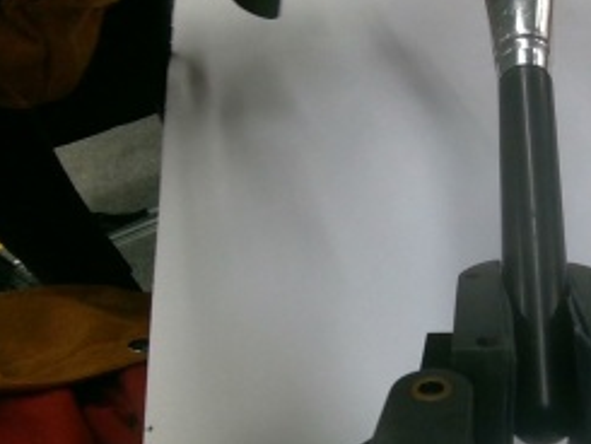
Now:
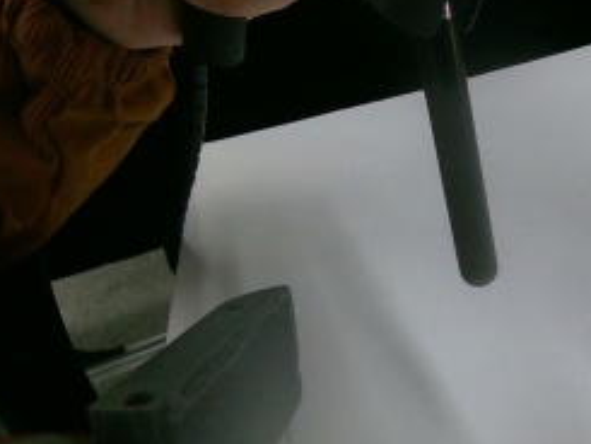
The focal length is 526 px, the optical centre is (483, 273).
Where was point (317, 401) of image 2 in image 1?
[319, 250]
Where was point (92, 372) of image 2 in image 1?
[115, 236]
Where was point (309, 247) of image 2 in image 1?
[306, 92]
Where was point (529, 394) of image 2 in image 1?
hidden
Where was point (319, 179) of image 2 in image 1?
[313, 16]
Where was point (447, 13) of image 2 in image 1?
moved
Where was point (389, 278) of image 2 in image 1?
[391, 124]
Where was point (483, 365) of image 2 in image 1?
[489, 212]
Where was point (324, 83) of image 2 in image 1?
out of view
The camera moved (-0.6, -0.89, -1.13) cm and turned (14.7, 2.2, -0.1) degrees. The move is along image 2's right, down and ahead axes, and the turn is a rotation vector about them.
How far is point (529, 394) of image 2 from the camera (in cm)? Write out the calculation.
In image 1: hidden, so can't triangulate
Depth: about 21.4 cm
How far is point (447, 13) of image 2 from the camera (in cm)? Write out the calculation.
In image 1: it moved, so can't triangulate
Depth: about 12.6 cm
